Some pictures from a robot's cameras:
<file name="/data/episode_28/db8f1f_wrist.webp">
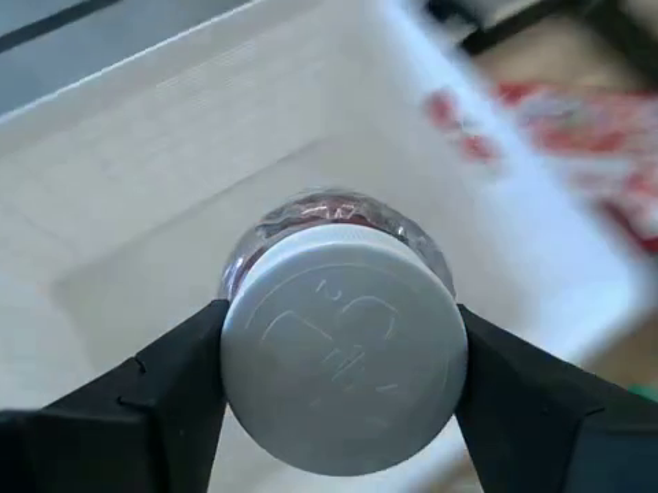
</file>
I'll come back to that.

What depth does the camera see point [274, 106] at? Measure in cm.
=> about 37.6 cm
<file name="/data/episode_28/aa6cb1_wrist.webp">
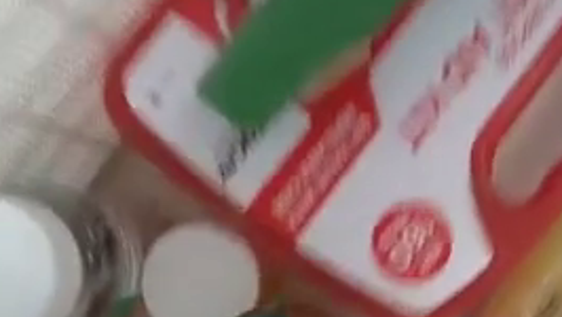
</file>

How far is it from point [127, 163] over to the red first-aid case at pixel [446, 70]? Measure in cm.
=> about 13.1 cm
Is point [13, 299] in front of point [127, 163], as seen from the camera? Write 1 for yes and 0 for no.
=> 1
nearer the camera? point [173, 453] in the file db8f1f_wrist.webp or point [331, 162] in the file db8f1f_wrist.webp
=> point [173, 453] in the file db8f1f_wrist.webp
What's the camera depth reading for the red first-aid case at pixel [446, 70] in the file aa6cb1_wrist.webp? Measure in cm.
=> about 25.4 cm
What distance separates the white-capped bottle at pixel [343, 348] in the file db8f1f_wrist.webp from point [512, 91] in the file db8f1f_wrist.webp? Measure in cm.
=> about 55.0 cm
